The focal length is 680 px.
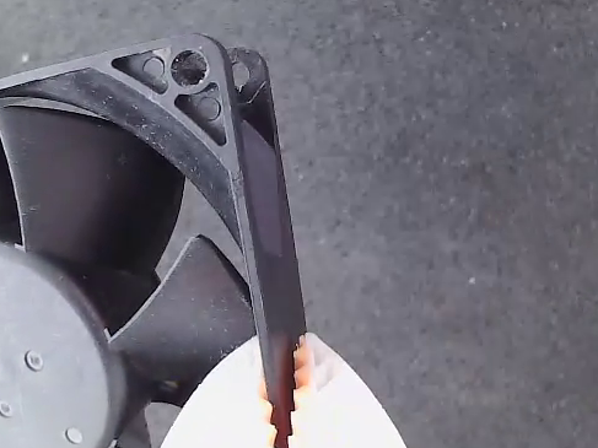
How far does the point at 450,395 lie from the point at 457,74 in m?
0.112

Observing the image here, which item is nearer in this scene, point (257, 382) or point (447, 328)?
point (257, 382)

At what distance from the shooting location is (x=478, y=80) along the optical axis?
214 millimetres

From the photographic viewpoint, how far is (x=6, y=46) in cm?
24.6

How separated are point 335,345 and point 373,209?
0.163ft

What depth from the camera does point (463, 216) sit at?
8.68 inches

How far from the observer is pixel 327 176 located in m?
0.228

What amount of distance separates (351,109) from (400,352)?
0.085m

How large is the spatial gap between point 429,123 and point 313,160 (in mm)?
41

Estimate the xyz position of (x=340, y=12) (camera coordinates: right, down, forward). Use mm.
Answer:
(14, -72, 219)

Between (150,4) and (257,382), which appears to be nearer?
(257,382)

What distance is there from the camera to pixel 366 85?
8.71 inches

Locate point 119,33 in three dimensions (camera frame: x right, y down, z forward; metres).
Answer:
(-0.066, -0.071, 0.235)

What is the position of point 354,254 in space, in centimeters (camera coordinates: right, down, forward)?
(1.9, 1.0, 22.9)

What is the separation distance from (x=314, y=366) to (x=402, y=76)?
0.117 metres

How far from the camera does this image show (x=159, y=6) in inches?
9.09

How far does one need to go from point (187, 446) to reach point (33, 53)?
0.188 m

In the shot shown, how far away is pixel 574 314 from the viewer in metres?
0.216

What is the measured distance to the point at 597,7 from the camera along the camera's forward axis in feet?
0.659

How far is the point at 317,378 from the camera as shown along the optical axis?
134 mm
